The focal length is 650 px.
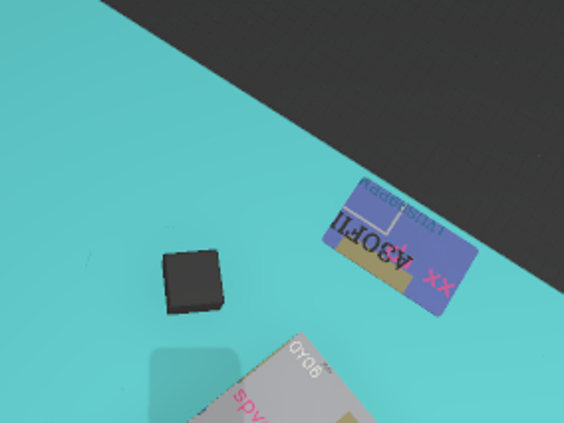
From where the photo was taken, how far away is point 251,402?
34.8cm

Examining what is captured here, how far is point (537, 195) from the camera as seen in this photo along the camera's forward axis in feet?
4.096

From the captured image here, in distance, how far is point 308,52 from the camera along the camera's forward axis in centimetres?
126.2

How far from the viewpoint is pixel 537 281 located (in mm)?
437

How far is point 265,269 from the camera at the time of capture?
1.321 ft

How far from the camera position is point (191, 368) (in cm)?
37.1

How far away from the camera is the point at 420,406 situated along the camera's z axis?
1.287 feet

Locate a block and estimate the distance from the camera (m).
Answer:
(193,282), 0.365 m

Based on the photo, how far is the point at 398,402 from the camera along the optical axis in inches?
15.37

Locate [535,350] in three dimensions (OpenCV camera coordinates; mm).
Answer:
(151, 86, 420)

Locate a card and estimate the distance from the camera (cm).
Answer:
(400, 247), 42.5 cm
